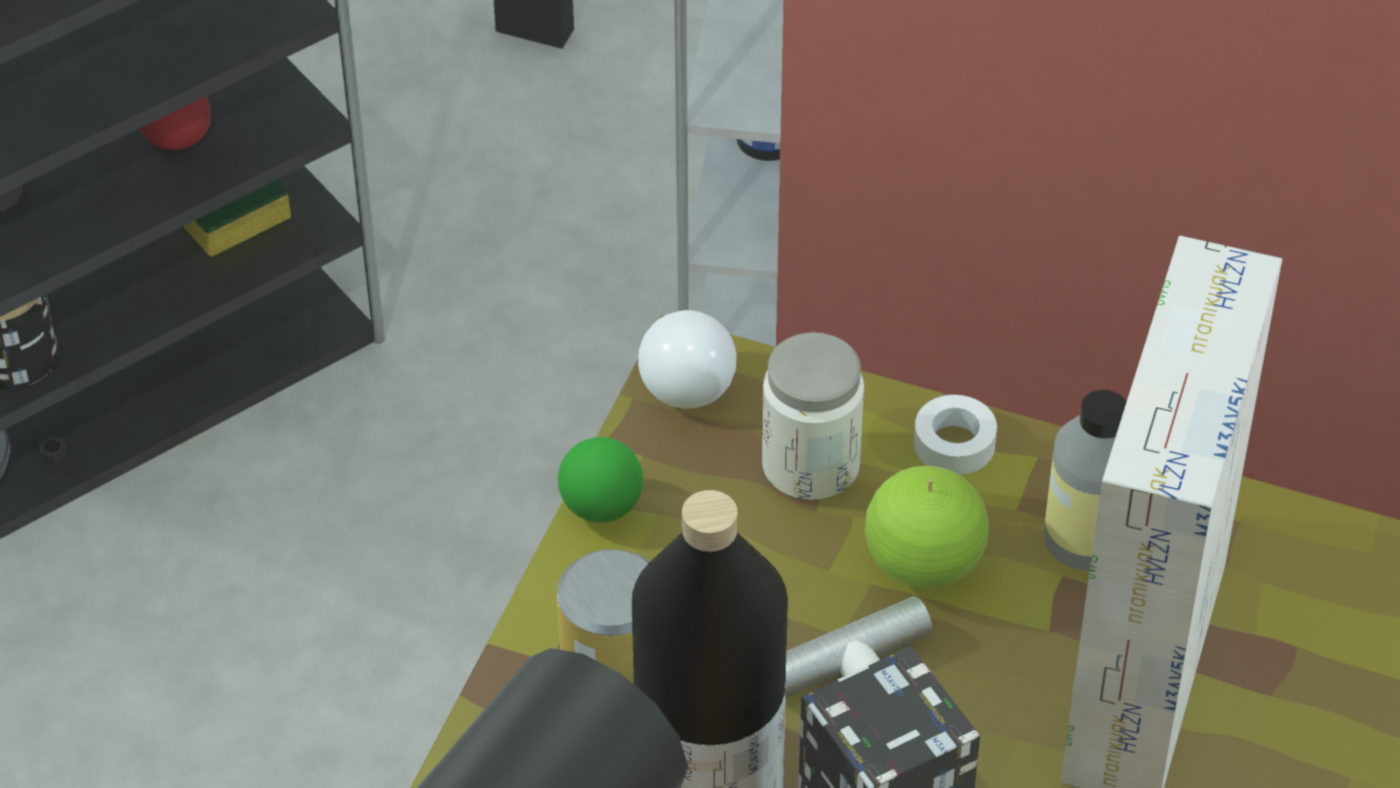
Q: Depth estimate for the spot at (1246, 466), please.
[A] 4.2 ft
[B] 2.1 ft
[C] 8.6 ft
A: C
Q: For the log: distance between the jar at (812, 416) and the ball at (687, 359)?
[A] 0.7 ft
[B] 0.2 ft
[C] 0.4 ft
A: C
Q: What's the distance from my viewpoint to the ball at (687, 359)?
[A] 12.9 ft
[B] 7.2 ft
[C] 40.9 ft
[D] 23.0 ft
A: B
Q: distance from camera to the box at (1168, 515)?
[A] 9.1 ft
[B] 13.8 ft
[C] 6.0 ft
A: C
